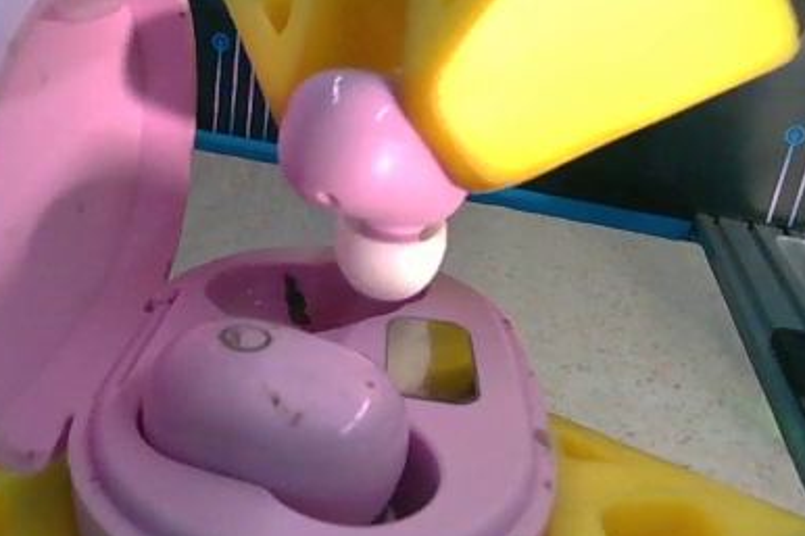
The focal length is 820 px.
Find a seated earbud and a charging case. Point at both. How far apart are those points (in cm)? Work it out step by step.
Seated earbud: at (265, 403), depth ≈ 5.8 cm
Charging case: at (19, 174), depth ≈ 6.8 cm
Difference in the image plane ≈ 2.7 cm
Depth difference = 6.8 - 5.8 = 1.0 cm
Total distance = √(difference in the image plane² + depth difference²) = √(2.7² + 1.0²) = 2.9 cm
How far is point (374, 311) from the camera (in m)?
0.092
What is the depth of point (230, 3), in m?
0.096
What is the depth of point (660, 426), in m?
0.449
